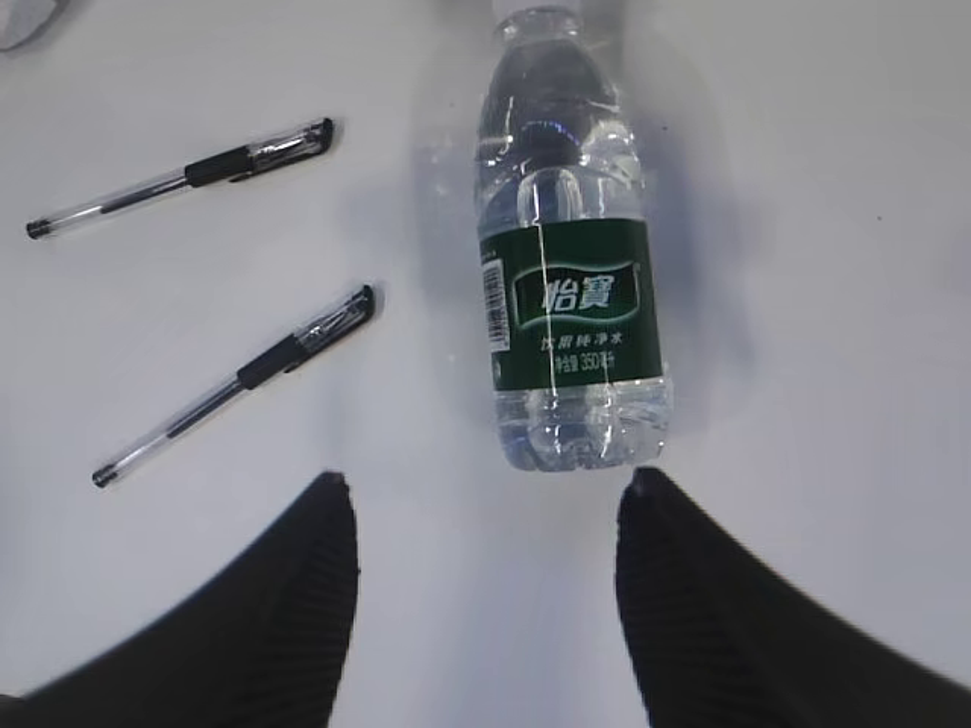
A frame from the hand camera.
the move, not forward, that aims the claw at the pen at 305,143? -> 69 mm to the left, 17 mm up
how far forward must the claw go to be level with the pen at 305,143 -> 220 mm
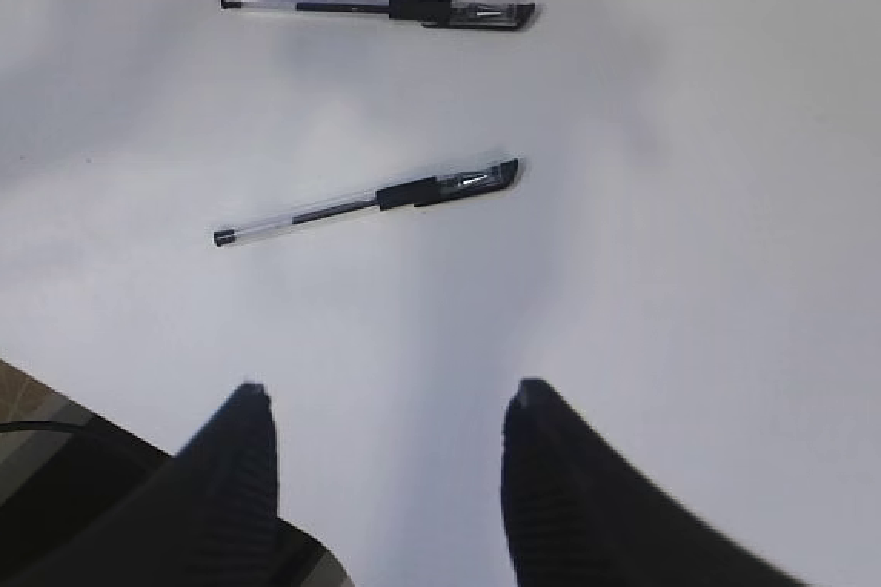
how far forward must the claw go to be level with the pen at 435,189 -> 233 mm
